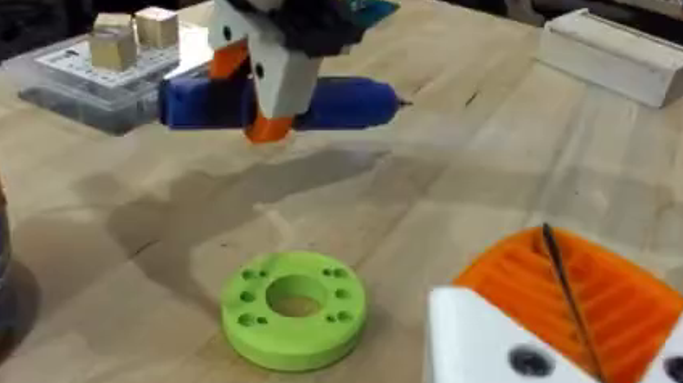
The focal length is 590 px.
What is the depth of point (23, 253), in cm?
38.5
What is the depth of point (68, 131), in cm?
50.9
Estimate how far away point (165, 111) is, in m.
0.387
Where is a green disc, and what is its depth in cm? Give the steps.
Location: (295, 293)
Endpoints: (223, 311), (364, 311)
Size in pixels = 364 − 223 = 141 px
Real size ≈ 8.3 cm
Depth = focal length × real size ÷ size in pixels = 590 × 8.3 ÷ 141 = 34.7 cm
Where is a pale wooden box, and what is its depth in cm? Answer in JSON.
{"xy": [603, 52], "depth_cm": 74.3}
